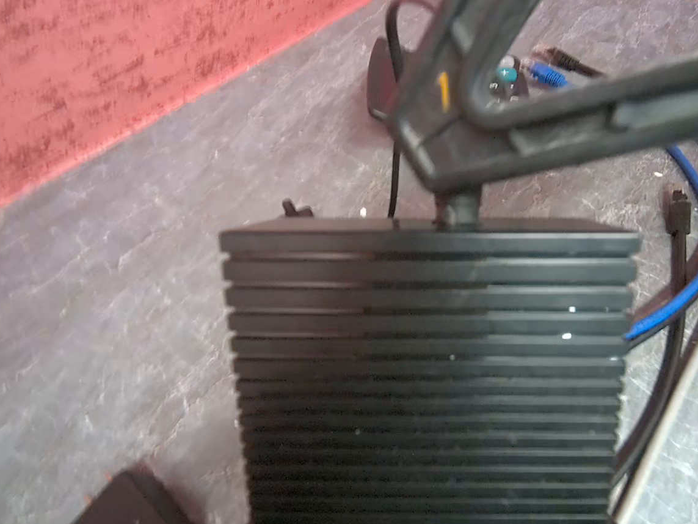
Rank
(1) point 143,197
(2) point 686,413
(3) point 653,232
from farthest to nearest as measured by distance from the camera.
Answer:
(1) point 143,197 > (3) point 653,232 > (2) point 686,413

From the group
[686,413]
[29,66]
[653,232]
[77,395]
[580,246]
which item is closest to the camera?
[580,246]

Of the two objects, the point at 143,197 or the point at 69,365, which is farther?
the point at 143,197

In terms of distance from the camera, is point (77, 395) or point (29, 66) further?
point (29, 66)

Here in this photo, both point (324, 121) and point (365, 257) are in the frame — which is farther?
point (324, 121)

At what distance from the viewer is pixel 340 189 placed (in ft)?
1.195

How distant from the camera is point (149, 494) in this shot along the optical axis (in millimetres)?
223

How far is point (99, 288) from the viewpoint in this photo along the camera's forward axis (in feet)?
1.181

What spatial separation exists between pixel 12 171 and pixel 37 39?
0.123 meters

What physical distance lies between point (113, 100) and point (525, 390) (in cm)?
54.2

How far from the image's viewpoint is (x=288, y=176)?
392mm

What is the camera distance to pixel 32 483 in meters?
0.272

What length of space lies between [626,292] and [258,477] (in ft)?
0.224

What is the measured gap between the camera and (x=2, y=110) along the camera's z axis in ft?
1.497

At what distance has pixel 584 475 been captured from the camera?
0.062 metres

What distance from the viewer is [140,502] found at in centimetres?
21.7

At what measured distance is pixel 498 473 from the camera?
6.5 cm

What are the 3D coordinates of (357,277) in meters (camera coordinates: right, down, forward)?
(0.002, 0.002, 0.066)

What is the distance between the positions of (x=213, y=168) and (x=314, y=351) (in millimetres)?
385

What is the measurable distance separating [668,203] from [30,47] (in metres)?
0.558

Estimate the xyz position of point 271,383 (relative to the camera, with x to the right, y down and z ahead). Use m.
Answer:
(-0.012, 0.019, 0.071)

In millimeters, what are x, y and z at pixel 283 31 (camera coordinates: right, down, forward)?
(-75, -269, 563)

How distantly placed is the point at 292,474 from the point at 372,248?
0.040 m
